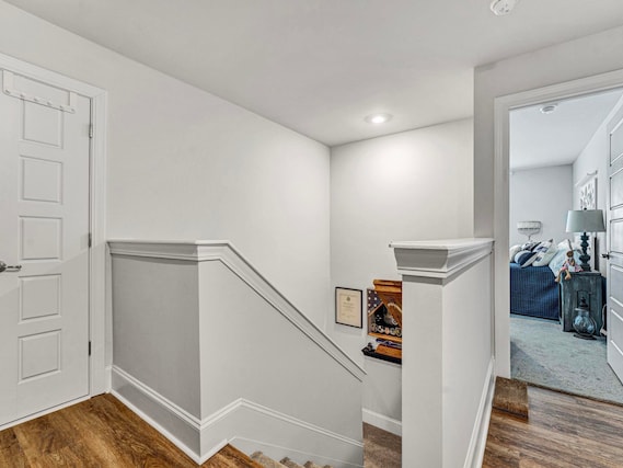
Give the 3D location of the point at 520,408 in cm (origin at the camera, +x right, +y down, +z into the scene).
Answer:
(127, 106, 195)

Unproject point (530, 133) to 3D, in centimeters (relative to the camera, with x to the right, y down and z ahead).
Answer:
(292, -134, 428)

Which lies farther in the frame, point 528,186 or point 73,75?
point 528,186

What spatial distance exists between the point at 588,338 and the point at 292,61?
406cm

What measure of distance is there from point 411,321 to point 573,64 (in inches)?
84.9

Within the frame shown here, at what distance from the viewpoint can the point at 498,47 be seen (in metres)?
2.12

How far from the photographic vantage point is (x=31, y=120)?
5.94 feet

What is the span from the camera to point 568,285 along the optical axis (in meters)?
3.72

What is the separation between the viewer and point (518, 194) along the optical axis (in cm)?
687

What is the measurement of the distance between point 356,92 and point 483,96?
99 cm

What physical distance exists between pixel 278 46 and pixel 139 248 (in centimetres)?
154

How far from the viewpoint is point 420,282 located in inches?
39.9

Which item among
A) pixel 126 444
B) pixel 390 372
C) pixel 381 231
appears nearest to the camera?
pixel 126 444

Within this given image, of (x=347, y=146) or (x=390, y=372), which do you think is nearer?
(x=390, y=372)

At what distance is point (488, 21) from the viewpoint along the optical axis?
186 cm

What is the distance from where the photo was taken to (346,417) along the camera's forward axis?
8.21 ft

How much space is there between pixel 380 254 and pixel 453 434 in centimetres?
287

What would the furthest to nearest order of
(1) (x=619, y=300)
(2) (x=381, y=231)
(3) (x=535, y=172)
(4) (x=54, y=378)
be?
1. (3) (x=535, y=172)
2. (2) (x=381, y=231)
3. (1) (x=619, y=300)
4. (4) (x=54, y=378)

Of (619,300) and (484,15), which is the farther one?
(619,300)

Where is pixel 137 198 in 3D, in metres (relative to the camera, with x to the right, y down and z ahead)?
(-1.21, -0.24, 2.27)

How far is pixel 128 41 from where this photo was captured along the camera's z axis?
81.5 inches

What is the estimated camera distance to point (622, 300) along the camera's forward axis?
227cm

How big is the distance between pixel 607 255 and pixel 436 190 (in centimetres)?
155
